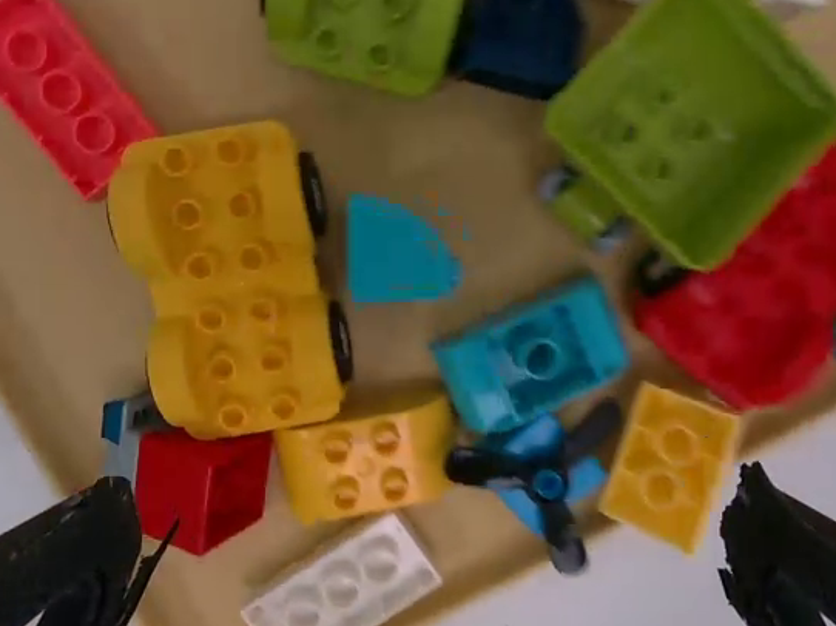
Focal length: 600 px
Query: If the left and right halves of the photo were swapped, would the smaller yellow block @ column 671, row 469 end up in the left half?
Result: yes
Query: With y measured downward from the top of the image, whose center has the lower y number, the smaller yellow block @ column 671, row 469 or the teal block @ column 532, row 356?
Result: the teal block
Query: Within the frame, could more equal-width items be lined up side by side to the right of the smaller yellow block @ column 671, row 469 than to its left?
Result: no
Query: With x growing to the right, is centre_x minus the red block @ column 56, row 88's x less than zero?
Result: no
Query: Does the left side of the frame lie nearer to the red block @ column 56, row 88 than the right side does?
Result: yes
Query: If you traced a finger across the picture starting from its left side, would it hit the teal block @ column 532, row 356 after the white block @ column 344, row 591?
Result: yes
